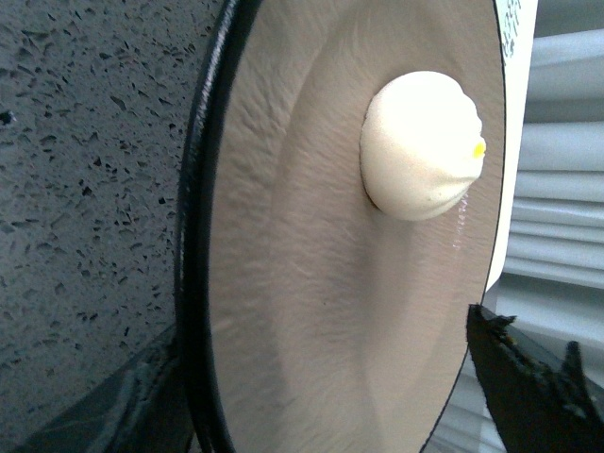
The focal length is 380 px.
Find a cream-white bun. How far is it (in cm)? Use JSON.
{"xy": [422, 143], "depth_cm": 12.4}
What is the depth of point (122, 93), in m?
0.095
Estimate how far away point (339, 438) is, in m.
0.128
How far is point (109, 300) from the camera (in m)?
0.097
